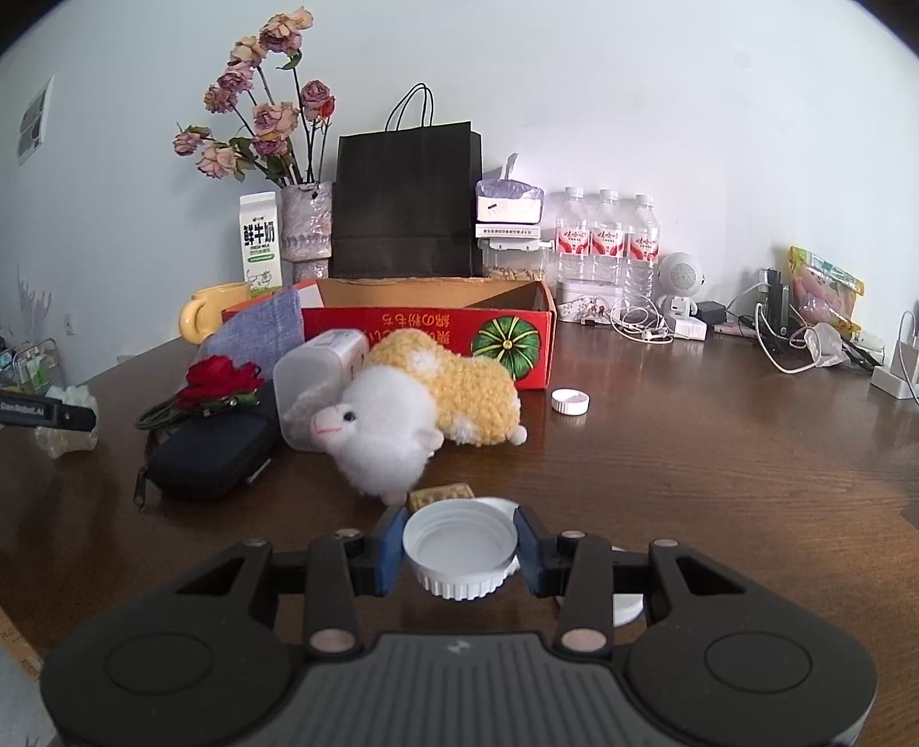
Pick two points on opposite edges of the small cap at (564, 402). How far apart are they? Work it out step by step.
Physical span ≈ 3.1 cm
Endpoints: (551, 402), (589, 402)
Apparent span = 589 - 551 = 38 px
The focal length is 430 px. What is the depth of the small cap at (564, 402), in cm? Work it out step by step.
Distance = focal length · physical span / apparent span = 430 · 3.1 / 38 = 35.1 cm
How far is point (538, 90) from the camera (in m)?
0.608
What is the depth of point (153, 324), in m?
1.006
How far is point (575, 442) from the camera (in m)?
0.291
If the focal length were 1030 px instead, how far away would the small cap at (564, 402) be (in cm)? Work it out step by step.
Distance = focal length · physical span / apparent span = 1030 · 3.1 / 38 = 84.0 cm
